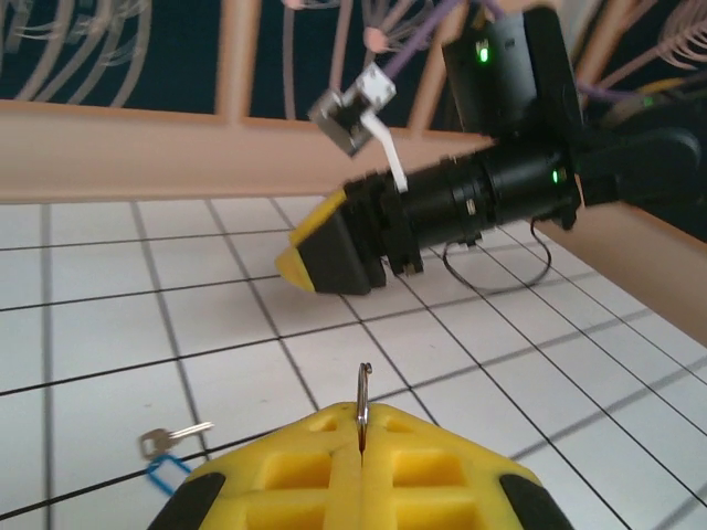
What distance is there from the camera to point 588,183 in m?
0.248

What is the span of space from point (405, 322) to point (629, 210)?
1.702 feet

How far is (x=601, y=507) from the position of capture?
14.62 inches

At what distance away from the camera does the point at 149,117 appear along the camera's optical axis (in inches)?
23.10

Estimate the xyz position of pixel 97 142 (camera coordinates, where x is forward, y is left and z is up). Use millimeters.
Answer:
(574, 336, 165)

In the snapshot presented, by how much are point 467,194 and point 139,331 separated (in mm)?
325

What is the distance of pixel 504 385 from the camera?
0.468 meters

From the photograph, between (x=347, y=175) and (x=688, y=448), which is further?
(x=347, y=175)

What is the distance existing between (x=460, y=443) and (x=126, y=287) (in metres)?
0.462

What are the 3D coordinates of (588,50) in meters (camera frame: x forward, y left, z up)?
(0.798, -0.437, 0.401)

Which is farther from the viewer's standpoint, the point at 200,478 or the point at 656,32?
the point at 656,32

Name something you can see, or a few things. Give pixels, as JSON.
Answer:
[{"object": "keyring", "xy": [361, 389]}]

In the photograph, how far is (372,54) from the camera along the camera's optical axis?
687mm

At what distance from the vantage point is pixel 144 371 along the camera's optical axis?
379 millimetres

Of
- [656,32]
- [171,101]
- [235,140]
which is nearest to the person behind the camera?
[171,101]

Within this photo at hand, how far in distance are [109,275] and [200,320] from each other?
11.8cm

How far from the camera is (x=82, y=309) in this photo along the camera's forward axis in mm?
418

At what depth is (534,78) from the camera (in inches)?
10.00
